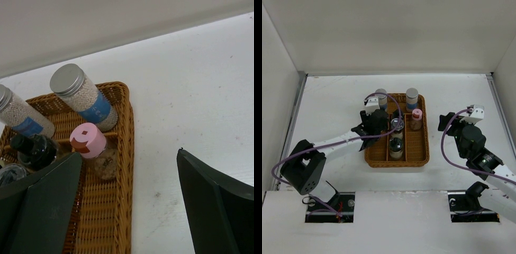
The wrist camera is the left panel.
what sideways move puts the gripper in line with the pink-topped shaker at (88,140)?
6.4 centimetres to the left, roughly.
Along the tool's pointing axis, how far past the tip is the pink-topped shaker at (88,140)?
10.3 centimetres along the approach axis.
